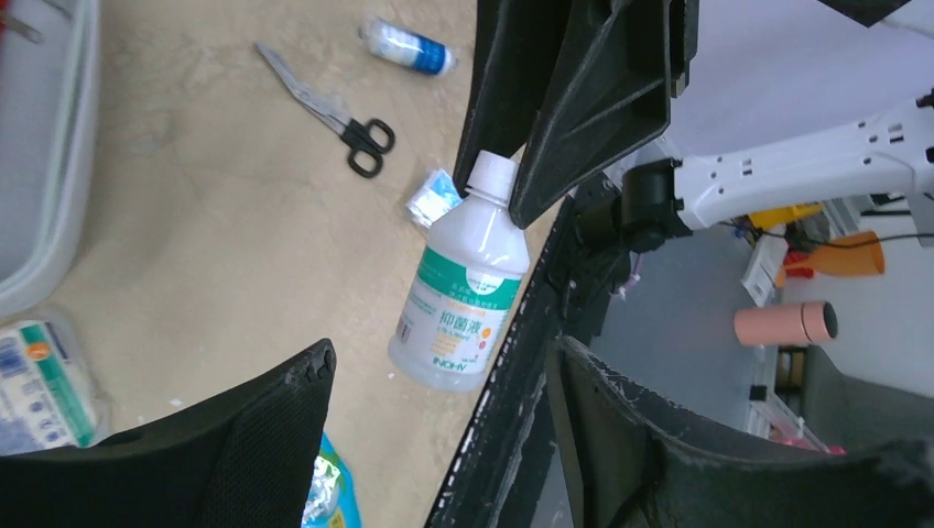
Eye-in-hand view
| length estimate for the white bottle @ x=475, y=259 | 0.10 metres. |
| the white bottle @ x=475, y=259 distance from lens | 0.18 metres. |
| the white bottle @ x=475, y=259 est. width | 0.04 metres. |
